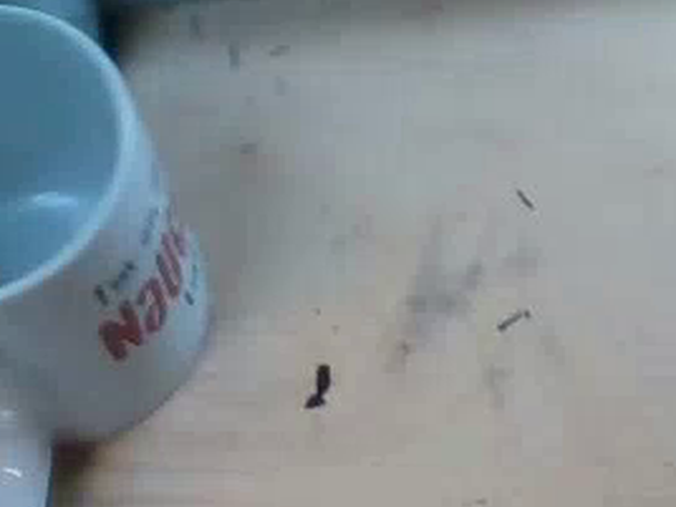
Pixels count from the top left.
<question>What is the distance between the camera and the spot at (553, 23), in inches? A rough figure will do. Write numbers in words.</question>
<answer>eighteen inches</answer>
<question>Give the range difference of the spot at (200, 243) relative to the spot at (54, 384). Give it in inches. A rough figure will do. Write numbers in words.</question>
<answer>three inches</answer>
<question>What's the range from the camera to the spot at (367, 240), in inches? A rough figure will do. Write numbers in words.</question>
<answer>seventeen inches</answer>
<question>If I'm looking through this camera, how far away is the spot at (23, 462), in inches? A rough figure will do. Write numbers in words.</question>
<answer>sixteen inches</answer>
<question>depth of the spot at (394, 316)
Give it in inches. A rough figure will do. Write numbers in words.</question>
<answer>seventeen inches</answer>
